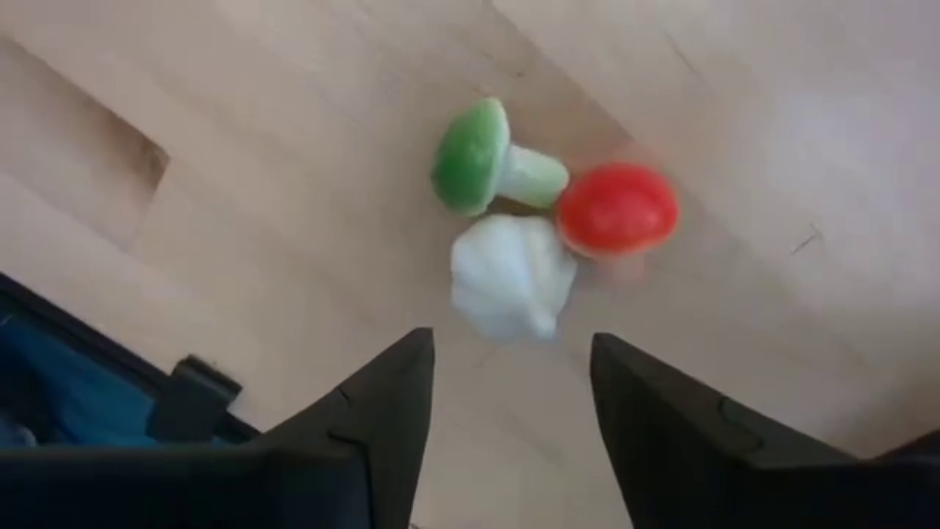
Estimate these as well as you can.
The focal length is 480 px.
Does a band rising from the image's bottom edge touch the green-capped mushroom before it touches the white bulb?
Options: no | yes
no

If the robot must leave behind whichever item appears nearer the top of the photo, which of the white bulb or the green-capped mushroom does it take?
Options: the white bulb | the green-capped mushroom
the white bulb

